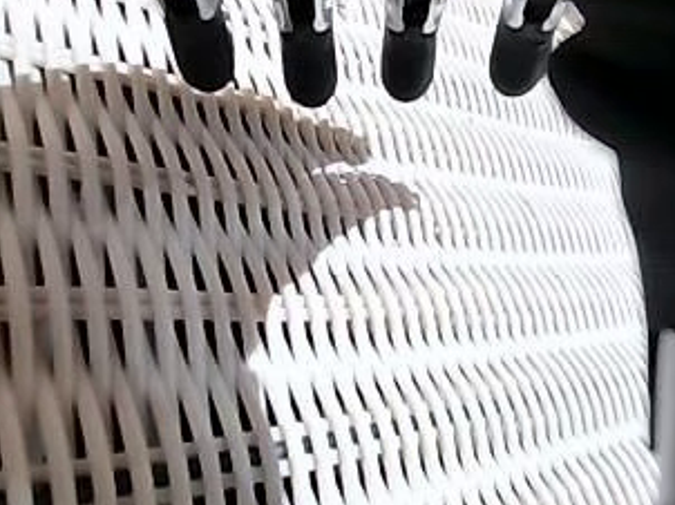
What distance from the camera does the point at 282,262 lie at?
151 mm

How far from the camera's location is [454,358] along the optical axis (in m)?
0.172

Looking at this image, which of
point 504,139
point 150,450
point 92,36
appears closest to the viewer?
point 150,450

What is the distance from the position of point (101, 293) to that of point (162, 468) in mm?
31

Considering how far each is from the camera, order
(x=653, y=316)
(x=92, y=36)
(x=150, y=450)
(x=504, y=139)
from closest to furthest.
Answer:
1. (x=653, y=316)
2. (x=150, y=450)
3. (x=92, y=36)
4. (x=504, y=139)

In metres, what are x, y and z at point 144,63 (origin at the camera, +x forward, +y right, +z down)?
(0.152, -0.042, -0.041)

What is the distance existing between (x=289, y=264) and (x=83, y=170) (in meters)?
0.047

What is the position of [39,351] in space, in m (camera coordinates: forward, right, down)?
(0.104, -0.045, 0.015)

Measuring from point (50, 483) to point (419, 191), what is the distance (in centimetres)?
12.9

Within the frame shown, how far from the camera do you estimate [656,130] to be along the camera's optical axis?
0.056 m

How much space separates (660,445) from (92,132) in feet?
0.359

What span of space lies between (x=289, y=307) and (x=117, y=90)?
0.186ft

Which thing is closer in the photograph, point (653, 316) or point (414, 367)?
point (653, 316)

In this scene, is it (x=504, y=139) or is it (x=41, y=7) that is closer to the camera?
(x=41, y=7)

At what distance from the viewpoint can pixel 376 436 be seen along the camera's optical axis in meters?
0.144

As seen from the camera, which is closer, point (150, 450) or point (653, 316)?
point (653, 316)

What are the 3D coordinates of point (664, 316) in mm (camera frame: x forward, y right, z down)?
(66, 31, 6)

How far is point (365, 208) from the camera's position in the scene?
17.8cm

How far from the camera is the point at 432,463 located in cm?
15.2

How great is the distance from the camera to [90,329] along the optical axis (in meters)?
0.111

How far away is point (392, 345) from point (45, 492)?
0.280ft

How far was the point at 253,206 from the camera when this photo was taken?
0.153 meters

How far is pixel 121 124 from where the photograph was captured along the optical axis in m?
0.140
